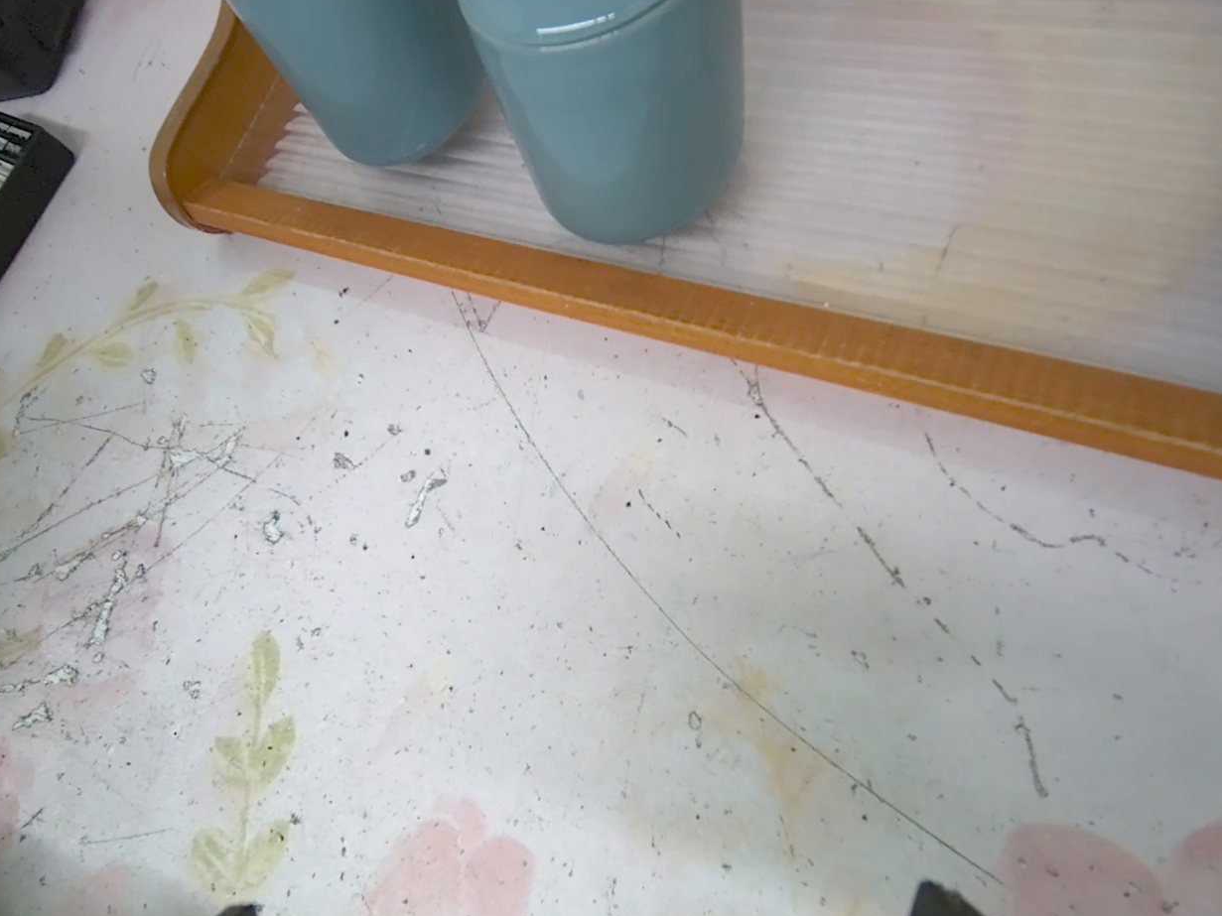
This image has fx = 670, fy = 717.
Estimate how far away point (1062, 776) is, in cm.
17.4
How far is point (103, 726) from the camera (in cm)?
26.6
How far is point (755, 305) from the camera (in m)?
0.21
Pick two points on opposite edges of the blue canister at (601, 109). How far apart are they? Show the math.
Physical size ≈ 7.1 cm
Edges: (503, 109), (743, 109)
Apparent size = 743 − 503 = 240 px
